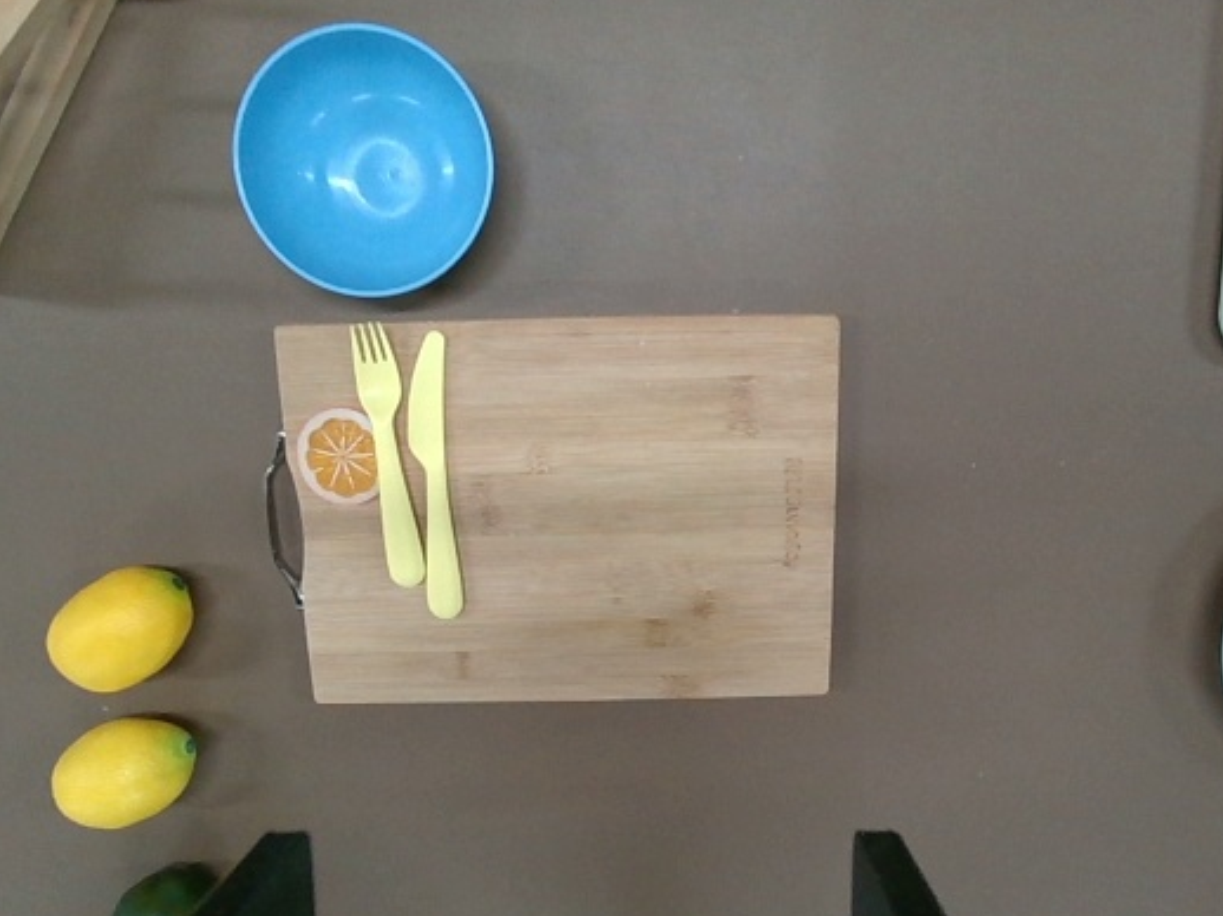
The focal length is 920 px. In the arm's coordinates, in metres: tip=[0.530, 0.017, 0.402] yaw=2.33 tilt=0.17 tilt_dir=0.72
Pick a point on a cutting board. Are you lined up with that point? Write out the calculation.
Cutting board: pixel (643, 461)
Going straight down, the gripper lands at: (628, 441)
Error right in the image ≈ 0.009 m
Error up in the image ≈ -0.013 m
Image right, in the arm's axes = (cos(yaw), sin(yaw)) = (cos(2.33), sin(2.33)) = (-0.688, 0.725)
Image up, in the arm's axes = (-sin(yaw), cos(yaw)) = (-0.725, -0.688)
Move = error right * image right + error up * image up = 0.009 * (-0.688, 0.725) + (-0.013) * (-0.725, -0.688) = (0.003, 0.015) m
New position = tip + move = (0.530, 0.017) + (0.003, 0.015) = (0.533, 0.032) m
Length of the move = sqrt(0.003^2 + 0.015^2) = 0.015 m
Lined up (within 0.02 m)? 0.015 < 0.02, so yes
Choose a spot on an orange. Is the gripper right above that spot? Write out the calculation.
Orange: pixel (334, 459)
Going straight down, the gripper lands at: (628, 441)
Error right in the image ≈ -0.174 m
Error up in the image ≈ -0.006 m
Image right, in the arm's axes = (cos(yaw), sin(yaw)) = (cos(2.33), sin(2.33)) = (-0.688, 0.725)
Image up, in the arm's axes = (-sin(yaw), cos(yaw)) = (-0.725, -0.688)
Move = error right * image right + error up * image up = -0.174 * (-0.688, 0.725) + (-0.006) * (-0.725, -0.688) = (0.124, -0.122) m
New position = tip + move = (0.530, 0.017) + (0.124, -0.122) = (0.654, -0.105) m
Length of the move = sqrt(0.124^2 + (-0.122)^2) = 0.174 m
Lined up (within 0.02 m)? 0.174 >= 0.02, so no
